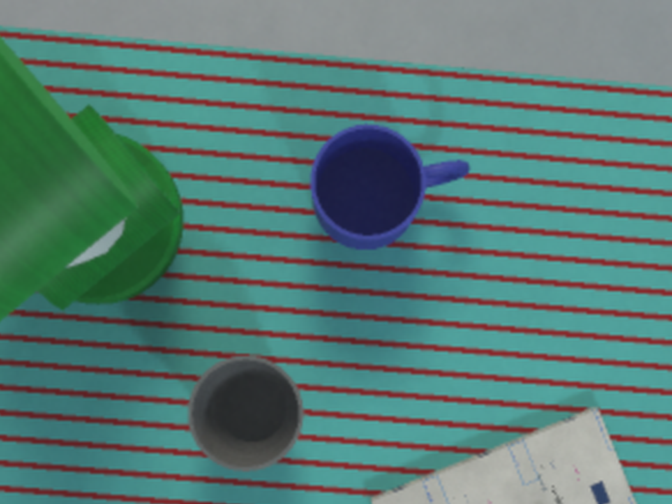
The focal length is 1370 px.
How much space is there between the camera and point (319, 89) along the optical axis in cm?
106.5

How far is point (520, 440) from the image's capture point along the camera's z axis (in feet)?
3.379

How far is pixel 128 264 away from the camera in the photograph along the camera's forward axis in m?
1.020

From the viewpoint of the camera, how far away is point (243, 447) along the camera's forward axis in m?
1.020

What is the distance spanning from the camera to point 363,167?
41.60 inches

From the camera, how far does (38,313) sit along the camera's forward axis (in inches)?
41.43

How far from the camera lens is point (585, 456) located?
1.028 metres
